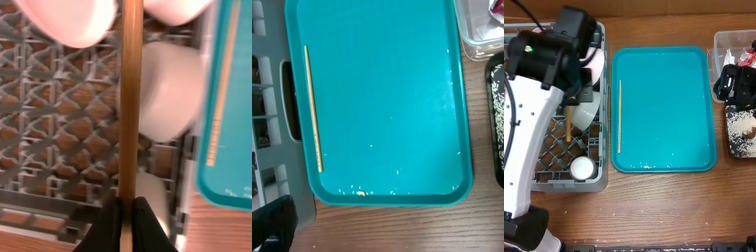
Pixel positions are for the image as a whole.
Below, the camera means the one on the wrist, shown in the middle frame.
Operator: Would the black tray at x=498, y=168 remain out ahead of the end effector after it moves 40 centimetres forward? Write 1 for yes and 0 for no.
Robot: 0
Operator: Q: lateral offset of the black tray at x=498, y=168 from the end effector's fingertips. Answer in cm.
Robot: right 13.8
